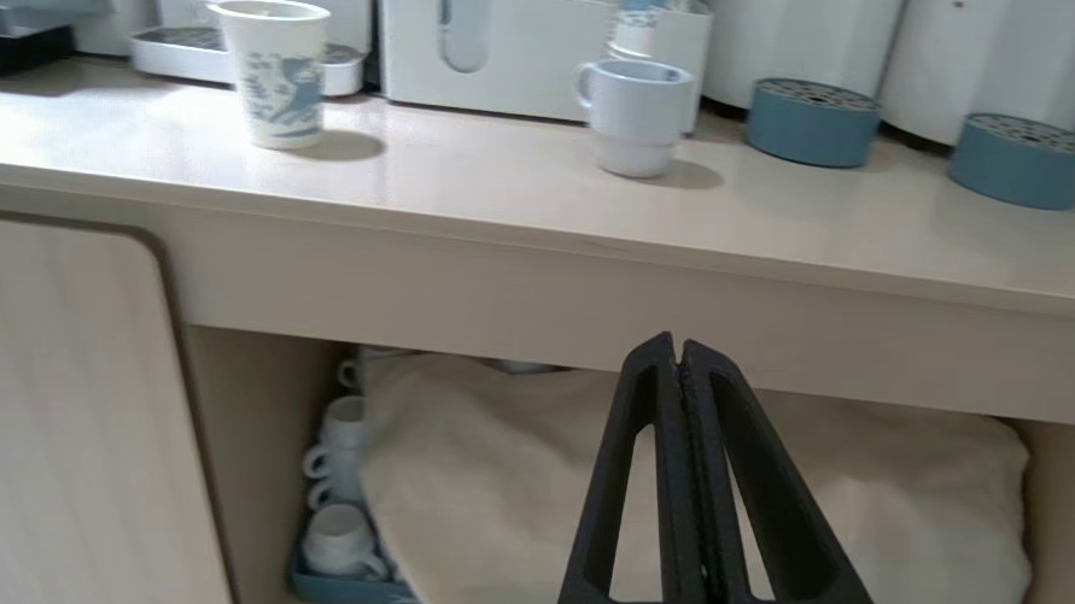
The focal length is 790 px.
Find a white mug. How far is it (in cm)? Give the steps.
Location: (338, 537)
Endpoints: (343, 574), (350, 505)
Apparent size = √((350 - 343)² + (574 - 505)²) = 69 px
Physical size ≈ 7.3 cm
Depth = focal length × physical size / apparent size = 790 × 7.3 / 69 = 83.6 cm
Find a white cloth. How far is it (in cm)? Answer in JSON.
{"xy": [483, 434], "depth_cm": 81.2}
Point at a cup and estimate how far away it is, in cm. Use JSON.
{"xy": [274, 28], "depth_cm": 51.8}
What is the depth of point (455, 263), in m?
0.523
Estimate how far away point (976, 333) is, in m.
0.546
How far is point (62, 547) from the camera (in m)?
0.664
